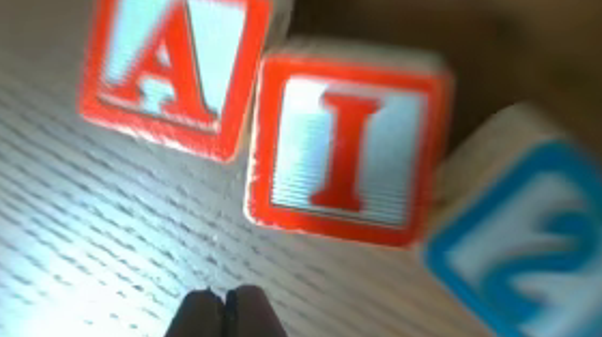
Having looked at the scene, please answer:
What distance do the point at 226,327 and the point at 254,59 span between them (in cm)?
4.7

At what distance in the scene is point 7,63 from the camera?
0.15m

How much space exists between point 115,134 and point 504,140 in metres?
0.08

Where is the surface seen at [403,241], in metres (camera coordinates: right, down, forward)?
(0.016, 0.012, 0.119)

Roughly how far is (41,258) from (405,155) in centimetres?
9.3

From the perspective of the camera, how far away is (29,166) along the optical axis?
156 millimetres

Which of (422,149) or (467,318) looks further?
(467,318)

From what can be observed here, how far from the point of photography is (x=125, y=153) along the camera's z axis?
0.15 metres

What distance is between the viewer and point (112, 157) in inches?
6.03

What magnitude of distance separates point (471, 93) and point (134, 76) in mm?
66

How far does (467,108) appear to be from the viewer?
0.14 metres

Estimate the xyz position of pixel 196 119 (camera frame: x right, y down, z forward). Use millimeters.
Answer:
(-18, -8, 117)

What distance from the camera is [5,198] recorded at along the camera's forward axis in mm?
159

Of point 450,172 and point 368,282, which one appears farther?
point 368,282

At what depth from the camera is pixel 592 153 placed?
0.14 metres

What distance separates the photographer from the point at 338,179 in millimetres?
117

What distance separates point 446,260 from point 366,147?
2.2 centimetres

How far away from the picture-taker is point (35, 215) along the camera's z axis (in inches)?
6.26

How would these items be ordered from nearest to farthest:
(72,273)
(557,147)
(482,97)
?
1. (557,147)
2. (482,97)
3. (72,273)

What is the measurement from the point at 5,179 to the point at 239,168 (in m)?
0.06

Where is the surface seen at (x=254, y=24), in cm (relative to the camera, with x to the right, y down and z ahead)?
(-0.8, -2.4, 11.2)

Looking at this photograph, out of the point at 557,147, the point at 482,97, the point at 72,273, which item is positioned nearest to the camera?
the point at 557,147
